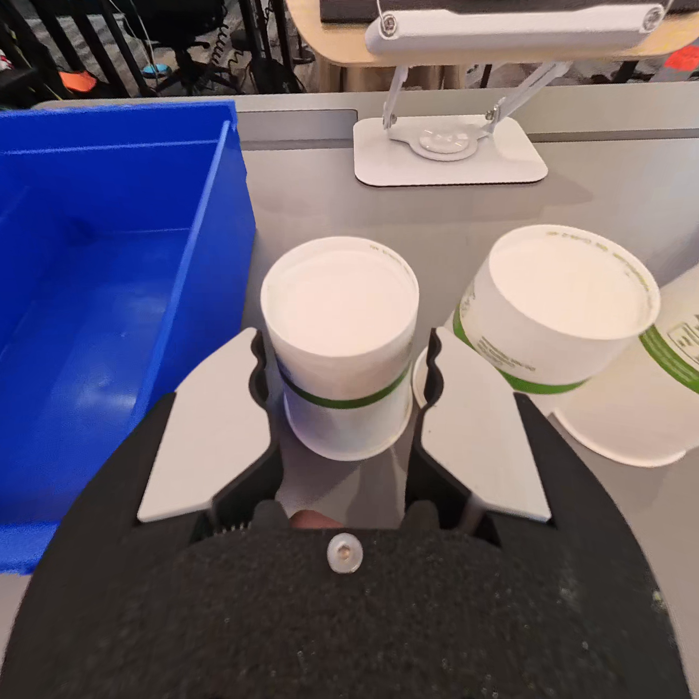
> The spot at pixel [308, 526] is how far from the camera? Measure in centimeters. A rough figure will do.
Roughly 16 cm.
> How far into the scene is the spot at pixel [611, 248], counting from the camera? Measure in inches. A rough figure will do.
Maybe 5 in.
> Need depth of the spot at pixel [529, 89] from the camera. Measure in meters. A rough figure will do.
The camera is 0.31 m from the spot at pixel [529, 89].
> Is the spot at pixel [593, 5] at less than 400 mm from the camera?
yes
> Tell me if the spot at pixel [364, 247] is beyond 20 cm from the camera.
no
